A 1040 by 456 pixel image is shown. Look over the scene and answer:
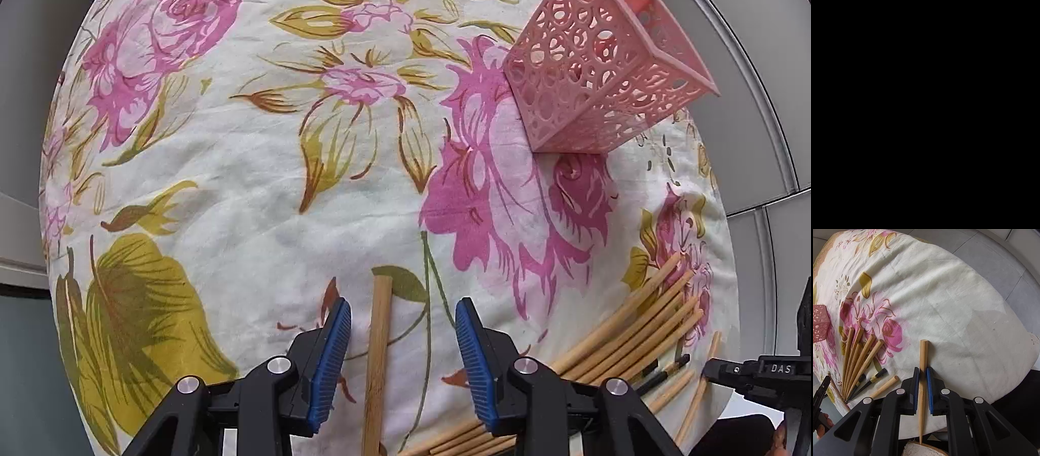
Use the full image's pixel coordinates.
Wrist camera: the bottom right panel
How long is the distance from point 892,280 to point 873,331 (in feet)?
0.246

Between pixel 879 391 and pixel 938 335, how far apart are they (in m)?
0.133

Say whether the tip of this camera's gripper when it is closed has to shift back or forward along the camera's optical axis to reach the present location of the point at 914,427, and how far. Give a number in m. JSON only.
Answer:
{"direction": "forward", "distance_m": 0.029}

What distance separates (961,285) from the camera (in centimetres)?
9.6

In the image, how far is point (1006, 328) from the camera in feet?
0.299

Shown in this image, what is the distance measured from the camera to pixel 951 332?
0.109 m

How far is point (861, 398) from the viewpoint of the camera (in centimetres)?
18.5

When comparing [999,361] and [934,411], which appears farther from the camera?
[999,361]

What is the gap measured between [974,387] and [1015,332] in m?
0.080

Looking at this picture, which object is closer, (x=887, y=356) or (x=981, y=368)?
(x=981, y=368)

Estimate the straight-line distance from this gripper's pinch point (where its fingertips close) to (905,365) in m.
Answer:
0.026

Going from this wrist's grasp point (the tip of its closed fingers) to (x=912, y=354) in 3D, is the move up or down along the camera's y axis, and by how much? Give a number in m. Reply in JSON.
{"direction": "up", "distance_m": 0.024}

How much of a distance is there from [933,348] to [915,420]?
0.444 feet

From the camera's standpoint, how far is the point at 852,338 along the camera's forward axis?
6.07 inches

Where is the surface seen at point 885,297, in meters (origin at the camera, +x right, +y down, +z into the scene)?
(-0.053, -0.059, 0.123)

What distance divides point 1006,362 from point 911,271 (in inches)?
5.93

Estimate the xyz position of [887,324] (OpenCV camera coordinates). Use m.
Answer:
(-0.049, -0.022, 0.129)

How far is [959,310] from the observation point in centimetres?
10.2

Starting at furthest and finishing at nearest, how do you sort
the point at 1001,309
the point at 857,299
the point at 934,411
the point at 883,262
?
the point at 857,299 > the point at 883,262 > the point at 1001,309 > the point at 934,411

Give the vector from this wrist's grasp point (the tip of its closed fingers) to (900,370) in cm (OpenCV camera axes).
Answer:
(-3.1, -0.2, 0.8)

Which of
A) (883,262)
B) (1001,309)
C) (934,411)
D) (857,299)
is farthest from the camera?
(857,299)

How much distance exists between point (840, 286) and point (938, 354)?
23.0cm

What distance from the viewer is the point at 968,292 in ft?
0.315

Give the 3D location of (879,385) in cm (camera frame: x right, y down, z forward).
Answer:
(-7.7, 7.2, 15.6)

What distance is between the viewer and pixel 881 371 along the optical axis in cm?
14.3

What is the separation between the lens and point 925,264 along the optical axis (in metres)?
0.100

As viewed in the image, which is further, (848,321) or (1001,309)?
(848,321)
